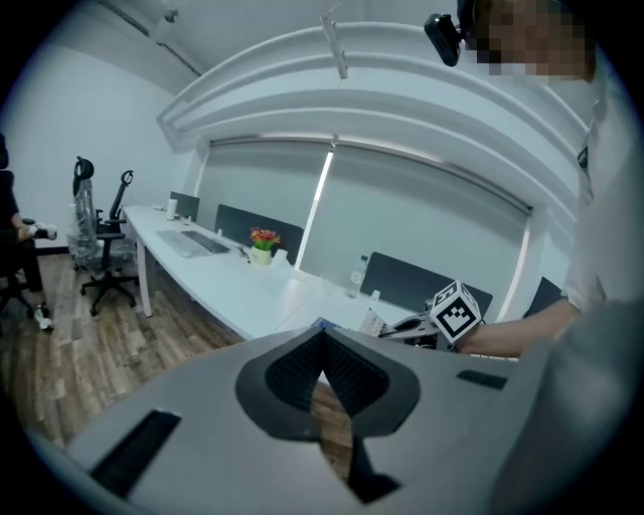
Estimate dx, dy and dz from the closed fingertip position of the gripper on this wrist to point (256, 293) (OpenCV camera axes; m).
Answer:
(-0.247, 0.088, 0.401)

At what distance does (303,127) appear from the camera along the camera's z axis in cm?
106.1

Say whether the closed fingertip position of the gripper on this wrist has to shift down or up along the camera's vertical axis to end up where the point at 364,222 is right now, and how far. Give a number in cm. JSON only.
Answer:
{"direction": "up", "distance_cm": 27.9}

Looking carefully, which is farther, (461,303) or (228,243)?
(228,243)

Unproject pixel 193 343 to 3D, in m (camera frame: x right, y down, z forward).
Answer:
(-0.961, 0.670, 0.831)

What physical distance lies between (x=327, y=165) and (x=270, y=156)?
61.1cm

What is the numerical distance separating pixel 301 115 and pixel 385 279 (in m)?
1.340

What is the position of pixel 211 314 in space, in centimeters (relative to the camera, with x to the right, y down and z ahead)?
(-31.3, 17.1, 35.7)

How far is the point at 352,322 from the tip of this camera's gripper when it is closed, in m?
0.463

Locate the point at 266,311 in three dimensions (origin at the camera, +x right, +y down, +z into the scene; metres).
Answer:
(-0.173, 0.176, 0.433)

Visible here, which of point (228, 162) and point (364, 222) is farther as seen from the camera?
point (228, 162)

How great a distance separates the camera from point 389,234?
101.3 centimetres

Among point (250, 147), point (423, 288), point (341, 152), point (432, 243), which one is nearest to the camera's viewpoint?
point (423, 288)

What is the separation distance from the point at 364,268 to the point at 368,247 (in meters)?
0.386

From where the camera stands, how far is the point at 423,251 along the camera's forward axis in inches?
37.26

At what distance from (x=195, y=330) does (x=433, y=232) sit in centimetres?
196.2

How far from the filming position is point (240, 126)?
1.194 m

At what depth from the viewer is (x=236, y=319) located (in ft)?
1.159

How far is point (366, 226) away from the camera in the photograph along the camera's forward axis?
3.473 ft

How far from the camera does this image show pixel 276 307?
0.472 meters

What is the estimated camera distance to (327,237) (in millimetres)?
1152

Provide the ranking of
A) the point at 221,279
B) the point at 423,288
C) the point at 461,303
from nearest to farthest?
1. the point at 461,303
2. the point at 221,279
3. the point at 423,288

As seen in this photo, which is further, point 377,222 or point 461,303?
point 377,222

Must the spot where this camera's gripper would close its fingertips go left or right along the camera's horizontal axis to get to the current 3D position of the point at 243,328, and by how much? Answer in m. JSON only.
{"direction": "left", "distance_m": 0.206}

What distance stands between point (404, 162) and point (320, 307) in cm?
113.3

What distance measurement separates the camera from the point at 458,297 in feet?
0.625

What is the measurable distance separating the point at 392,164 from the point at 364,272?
2.789ft
